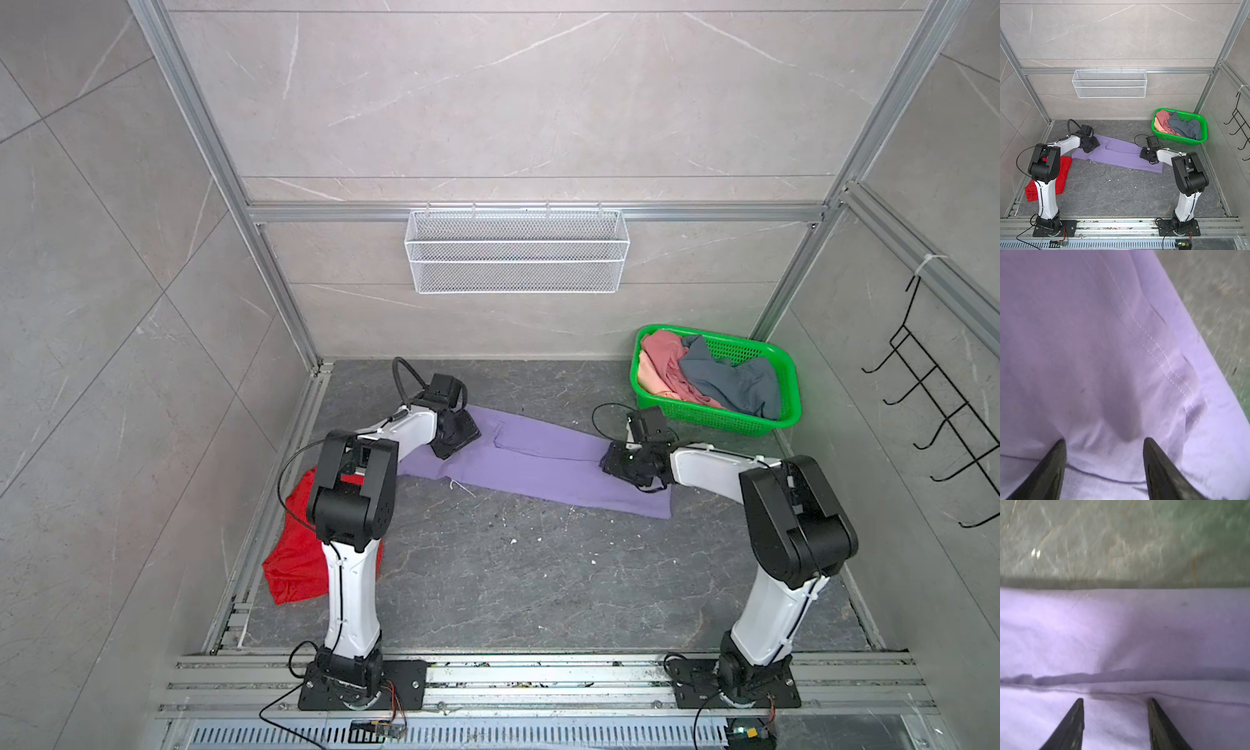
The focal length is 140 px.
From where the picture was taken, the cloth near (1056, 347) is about 82 millimetres away.
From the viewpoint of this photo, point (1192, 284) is 128 millimetres away.
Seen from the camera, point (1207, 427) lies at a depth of 172 millimetres.
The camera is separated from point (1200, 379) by 154 millimetres.
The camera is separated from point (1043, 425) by 85 millimetres.
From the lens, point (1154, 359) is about 119 millimetres away.
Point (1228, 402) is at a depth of 188 millimetres.
